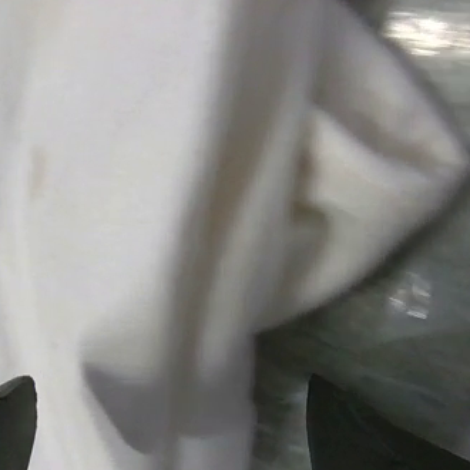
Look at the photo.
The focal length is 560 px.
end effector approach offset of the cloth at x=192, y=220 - 0.5 in
